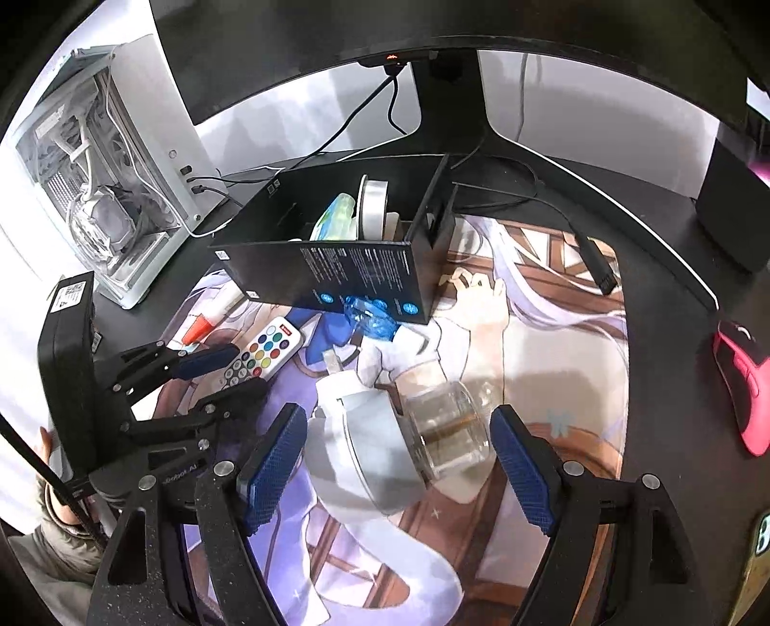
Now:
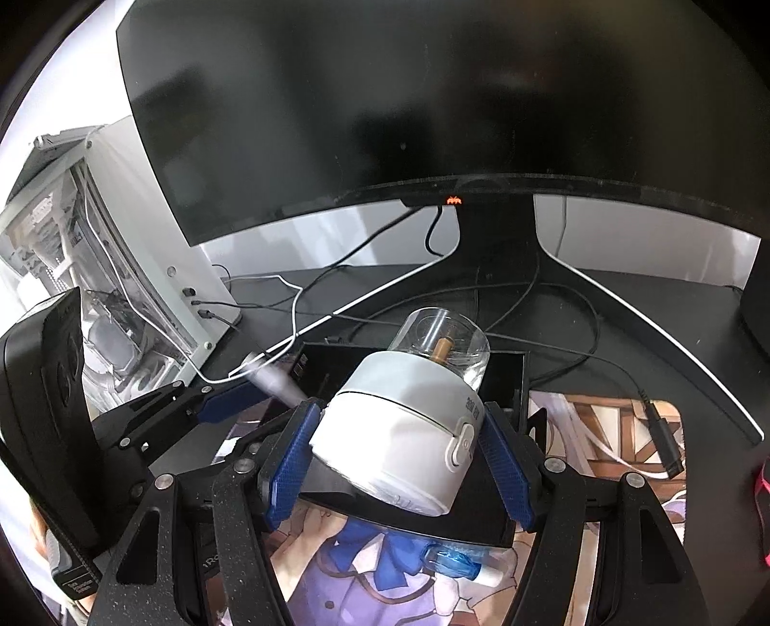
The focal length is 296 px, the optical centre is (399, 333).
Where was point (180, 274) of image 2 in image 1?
[180, 156]
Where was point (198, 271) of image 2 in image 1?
[195, 153]
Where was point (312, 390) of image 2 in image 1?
[280, 210]
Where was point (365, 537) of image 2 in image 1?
[304, 318]
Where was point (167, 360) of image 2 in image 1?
[159, 235]
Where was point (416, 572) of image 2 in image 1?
[344, 343]
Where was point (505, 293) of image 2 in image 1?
[457, 162]
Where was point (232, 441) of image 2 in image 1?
[208, 276]
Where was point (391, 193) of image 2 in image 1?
[350, 56]
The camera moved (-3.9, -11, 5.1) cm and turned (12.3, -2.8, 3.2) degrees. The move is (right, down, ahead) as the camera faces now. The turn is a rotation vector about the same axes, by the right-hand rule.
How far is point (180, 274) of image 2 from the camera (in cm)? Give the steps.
Same point in image 1: (180, 156)
Lens distortion: too large to triangulate
Depth by eye ≈ 33.6 cm
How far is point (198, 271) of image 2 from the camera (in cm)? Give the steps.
Same point in image 1: (195, 153)
Lens distortion: too large to triangulate
Depth by eye ≈ 36.5 cm
